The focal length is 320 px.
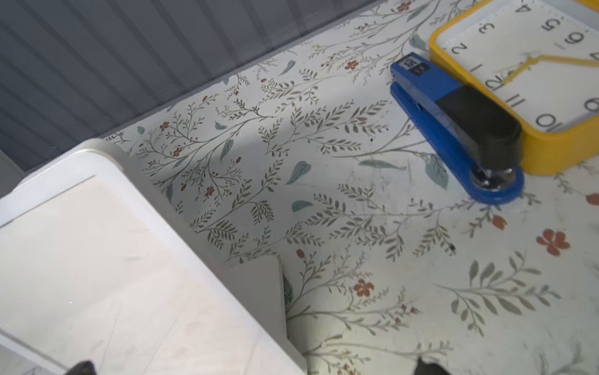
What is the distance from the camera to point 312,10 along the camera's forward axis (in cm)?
48.4

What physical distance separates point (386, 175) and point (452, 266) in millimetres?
94

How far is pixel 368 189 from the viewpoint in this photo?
0.31m

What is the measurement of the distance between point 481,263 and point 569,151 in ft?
0.30

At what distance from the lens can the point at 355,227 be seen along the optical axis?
11.79 inches

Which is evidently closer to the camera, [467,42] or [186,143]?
[467,42]

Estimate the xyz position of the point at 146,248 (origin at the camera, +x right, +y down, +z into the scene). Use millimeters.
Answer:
(-80, 29, 159)

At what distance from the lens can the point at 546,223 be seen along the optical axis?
0.818ft

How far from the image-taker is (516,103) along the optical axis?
0.27m

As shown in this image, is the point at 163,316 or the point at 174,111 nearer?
the point at 163,316

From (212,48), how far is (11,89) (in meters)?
0.37

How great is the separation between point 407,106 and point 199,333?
26.9 centimetres

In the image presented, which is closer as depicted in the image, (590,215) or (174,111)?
(590,215)

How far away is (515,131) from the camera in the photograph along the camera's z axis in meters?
0.23

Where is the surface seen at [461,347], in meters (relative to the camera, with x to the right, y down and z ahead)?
(0.106, 0.100, 0.229)

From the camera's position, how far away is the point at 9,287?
0.537 feet

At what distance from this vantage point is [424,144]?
1.041ft

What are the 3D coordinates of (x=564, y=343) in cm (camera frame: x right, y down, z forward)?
(15.7, 8.8, 21.3)

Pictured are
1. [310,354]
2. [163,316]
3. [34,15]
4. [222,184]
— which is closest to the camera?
[163,316]

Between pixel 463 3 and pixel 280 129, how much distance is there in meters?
0.24

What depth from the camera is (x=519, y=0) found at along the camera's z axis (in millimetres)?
316

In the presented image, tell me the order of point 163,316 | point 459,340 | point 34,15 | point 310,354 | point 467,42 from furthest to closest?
point 34,15 → point 467,42 → point 310,354 → point 459,340 → point 163,316

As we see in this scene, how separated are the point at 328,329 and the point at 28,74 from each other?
2.008 feet
